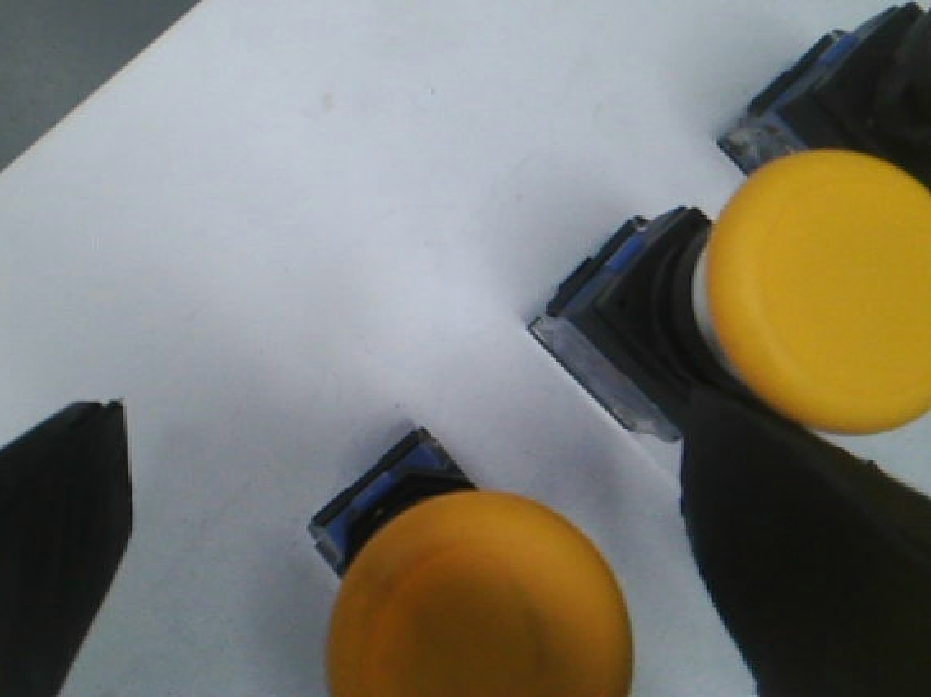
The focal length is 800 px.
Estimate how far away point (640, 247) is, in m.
0.147
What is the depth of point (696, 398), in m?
0.104
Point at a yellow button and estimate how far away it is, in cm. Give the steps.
Location: (479, 597)
Edges: (341, 593), (620, 593)
Apparent size = 620 − 341 = 279 px
True size ≈ 3.5 cm
Depth = focal length × true size / apparent size = 800 × 3.5 / 279 = 10.0 cm
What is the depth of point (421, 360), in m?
0.176
